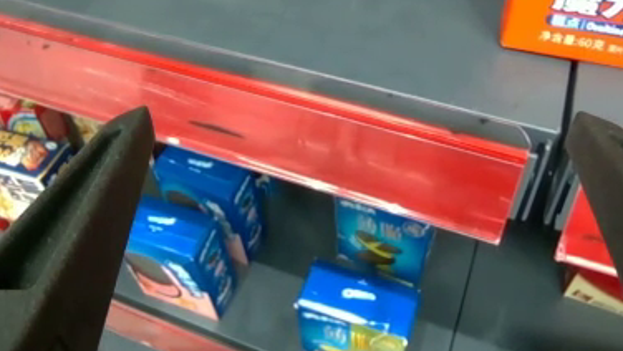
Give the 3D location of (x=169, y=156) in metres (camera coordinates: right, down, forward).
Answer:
(-0.144, -0.020, 0.558)

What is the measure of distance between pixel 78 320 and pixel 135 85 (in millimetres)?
185

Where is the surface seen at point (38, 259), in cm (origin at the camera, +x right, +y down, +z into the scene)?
(-4.1, 1.3, 8.4)

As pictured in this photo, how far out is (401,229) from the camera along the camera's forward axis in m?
0.548

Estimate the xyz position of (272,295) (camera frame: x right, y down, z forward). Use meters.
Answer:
(-0.044, 0.136, 0.629)

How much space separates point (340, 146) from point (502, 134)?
0.065m

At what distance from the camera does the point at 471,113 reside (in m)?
0.210

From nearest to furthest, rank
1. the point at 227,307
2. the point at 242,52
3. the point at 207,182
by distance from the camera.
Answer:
the point at 242,52 → the point at 207,182 → the point at 227,307

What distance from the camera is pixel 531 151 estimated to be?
201 millimetres

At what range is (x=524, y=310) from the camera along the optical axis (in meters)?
0.604

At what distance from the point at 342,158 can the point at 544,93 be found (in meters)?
0.086

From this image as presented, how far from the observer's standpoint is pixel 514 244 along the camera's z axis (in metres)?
0.637

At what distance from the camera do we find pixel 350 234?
593 mm

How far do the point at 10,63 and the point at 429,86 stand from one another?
0.693ft

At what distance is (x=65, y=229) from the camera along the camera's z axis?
0.088 meters

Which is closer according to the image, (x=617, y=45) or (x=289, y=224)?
(x=617, y=45)

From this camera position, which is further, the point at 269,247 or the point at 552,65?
the point at 269,247

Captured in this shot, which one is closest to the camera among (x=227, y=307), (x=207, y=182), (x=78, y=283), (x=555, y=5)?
(x=78, y=283)

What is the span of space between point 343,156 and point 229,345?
17.23 inches

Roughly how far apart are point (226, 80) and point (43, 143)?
0.415m

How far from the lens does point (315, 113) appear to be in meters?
0.223

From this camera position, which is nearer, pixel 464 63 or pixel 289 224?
pixel 464 63

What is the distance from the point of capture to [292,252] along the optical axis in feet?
2.150
